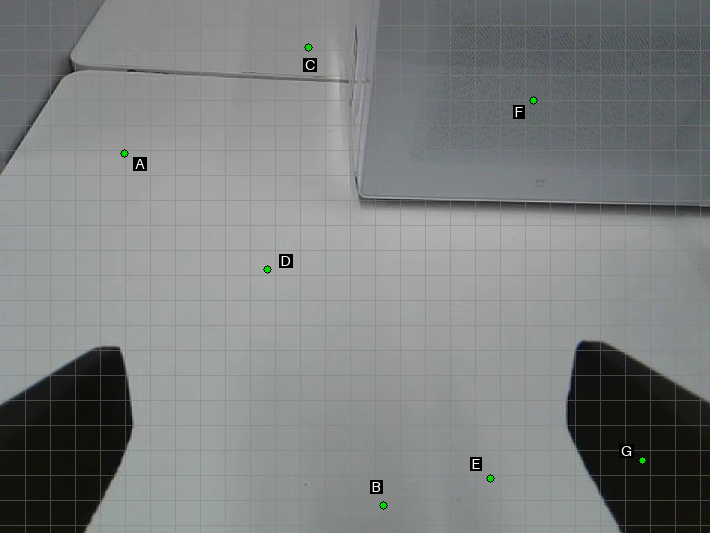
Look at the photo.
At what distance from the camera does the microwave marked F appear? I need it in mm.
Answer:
462
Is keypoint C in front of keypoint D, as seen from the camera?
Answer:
No
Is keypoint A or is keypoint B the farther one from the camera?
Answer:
keypoint A
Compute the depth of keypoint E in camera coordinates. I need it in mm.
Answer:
376
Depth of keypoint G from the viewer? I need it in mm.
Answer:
96
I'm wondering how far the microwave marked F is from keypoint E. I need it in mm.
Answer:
298
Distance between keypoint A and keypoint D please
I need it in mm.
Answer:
220
